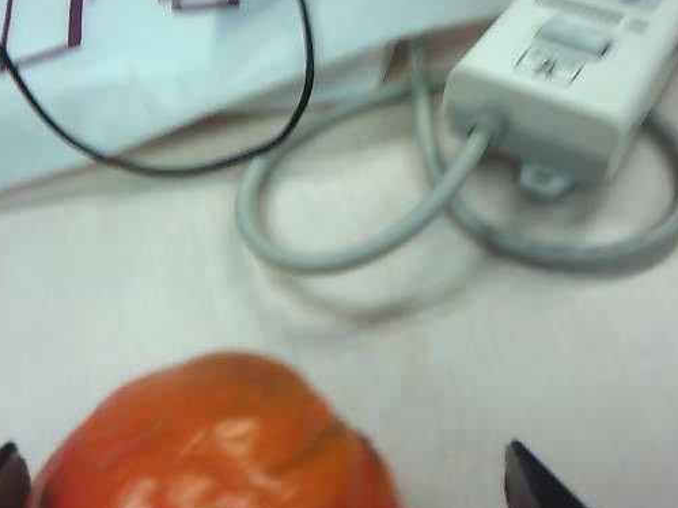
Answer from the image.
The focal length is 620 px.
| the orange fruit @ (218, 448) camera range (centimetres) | 8.0 |
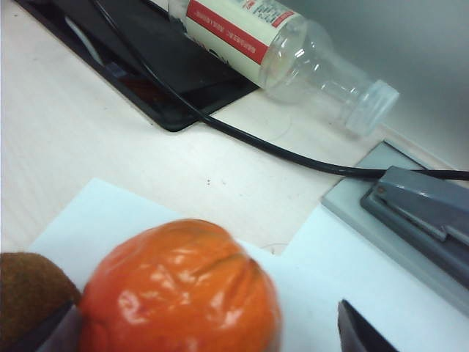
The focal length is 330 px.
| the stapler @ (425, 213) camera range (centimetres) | 19.9 |
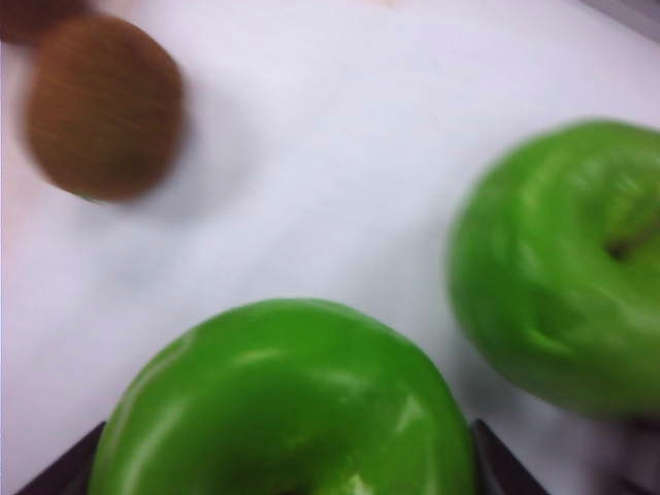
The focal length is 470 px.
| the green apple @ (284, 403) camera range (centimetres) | 8.2 |
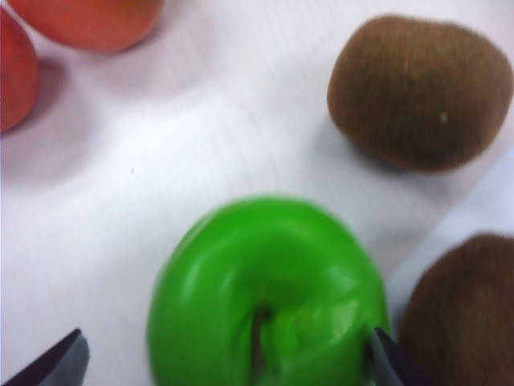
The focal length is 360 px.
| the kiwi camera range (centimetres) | 13.4 |
